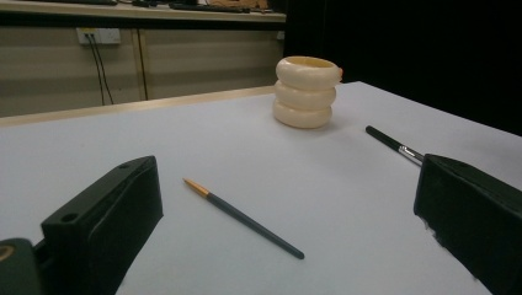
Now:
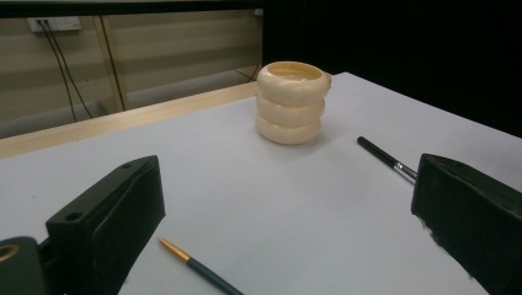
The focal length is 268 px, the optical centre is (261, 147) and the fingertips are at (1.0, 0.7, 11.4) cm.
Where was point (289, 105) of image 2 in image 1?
[304, 89]
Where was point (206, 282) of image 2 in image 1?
[222, 212]
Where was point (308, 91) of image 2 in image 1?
[321, 77]
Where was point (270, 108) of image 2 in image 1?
[287, 93]
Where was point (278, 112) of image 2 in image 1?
[294, 96]
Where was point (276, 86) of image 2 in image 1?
[293, 72]
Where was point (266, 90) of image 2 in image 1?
[284, 77]
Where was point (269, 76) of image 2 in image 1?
[287, 65]
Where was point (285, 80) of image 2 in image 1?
[301, 67]
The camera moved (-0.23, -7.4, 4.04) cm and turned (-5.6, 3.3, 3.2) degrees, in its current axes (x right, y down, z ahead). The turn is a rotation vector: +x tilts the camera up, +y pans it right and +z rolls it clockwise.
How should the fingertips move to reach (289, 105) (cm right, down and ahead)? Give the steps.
Match in image 1: (304, 89)
Lens distortion: small
Corrected for the turn = (304, 89) rotated by (5.6, -3.3, -3.2) degrees = (285, 59)
Shift in y = 59 − 105 = -46 px
Pixels from centre = 59 − 147 = -88 px
Depth = (focal length × move down − pixels from centre × move ahead) / shift = (268 × (-7.4) − (-88) × 4.04) / (-46) = (-1983.2 − (-355.52)) / (-46) = -1627.68 / (-46) = 35.4 cm
Right of the camera = (x − centre x) × depth / focal length = (289 − 261) × 35.4 / 268 = 3.7 cm
Down from the camera = (y − centre y) × depth / focal length = (105 − 147) × 35.4 / 268 = -5.5 cm
From the fingertips = (right, down, depth) − fingertips = (3.7, -5.5, 35.4) − (1.0, 0.7, 11.4) = (2.7, -6.2, 24.0) cm
Is that point where the fingertips would close? no
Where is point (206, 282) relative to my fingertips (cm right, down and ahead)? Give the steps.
Match in image 1: (222, 212)
Lens distortion: small
Corrected for the turn = (222, 212) rotated by (5.6, -3.3, -3.2) degrees = (210, 188)
Shift in y = 188 − 282 = -94 px
Pixels from centre = 188 − 147 = 41 px
Depth = (focal length × move down − pixels from centre × move ahead) / shift = (268 × (-7.4) − 41 × 4.04) / (-94) = (-1983.2 − 165.64) / (-94) = -2148.84 / (-94) = 22.9 cm
Right of the camera = (x − centre x) × depth / focal length = (206 − 261) × 22.9 / 268 = -4.7 cm
Down from the camera = (y − centre y) × depth / focal length = (282 − 147) × 22.9 / 268 = 11.5 cm
From the fingertips = (right, down, depth) − fingertips = (-4.7, 11.5, 22.9) − (1.0, 0.7, 11.4) = (-5.7, 10.8, 11.5) cm
Is that point where the fingertips would close? no
